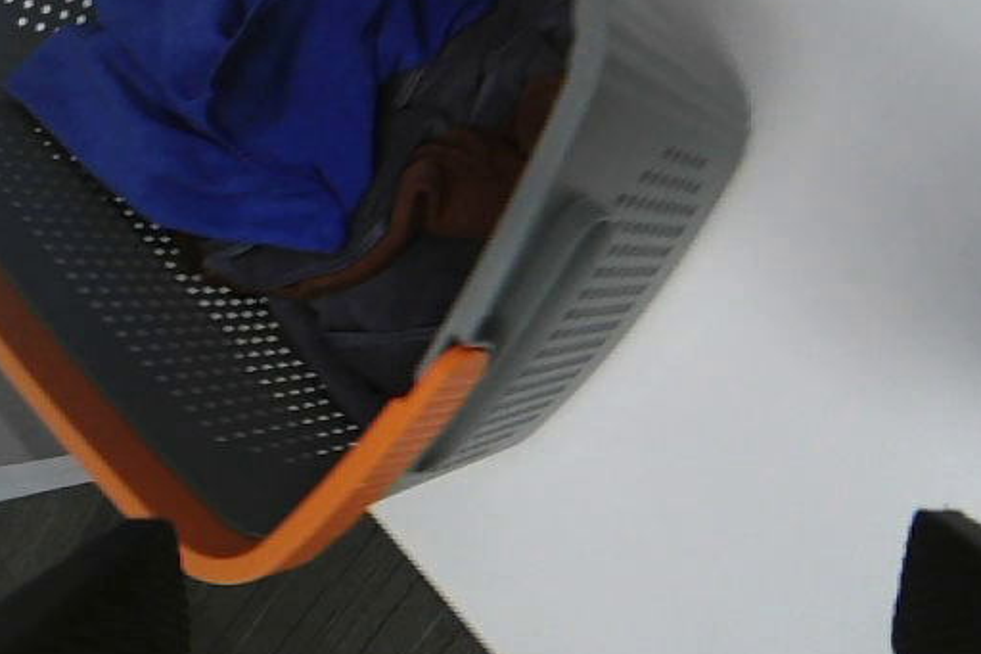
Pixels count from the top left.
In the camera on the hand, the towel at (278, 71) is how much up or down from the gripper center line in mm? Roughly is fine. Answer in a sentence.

For the arm to point straight at the towel at (278, 71), its up/down shift in the gripper's own frame is 30 mm up.

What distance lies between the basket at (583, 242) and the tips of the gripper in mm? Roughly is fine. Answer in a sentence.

The separation between the fingertips and the basket at (583, 242) measures 213 mm.

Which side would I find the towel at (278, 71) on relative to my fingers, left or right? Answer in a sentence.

With the gripper as reference, the towel at (278, 71) sits to the left.

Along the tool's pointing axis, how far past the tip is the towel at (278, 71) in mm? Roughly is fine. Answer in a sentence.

Along the tool axis, the towel at (278, 71) sits beyond the tool tip by 352 mm.

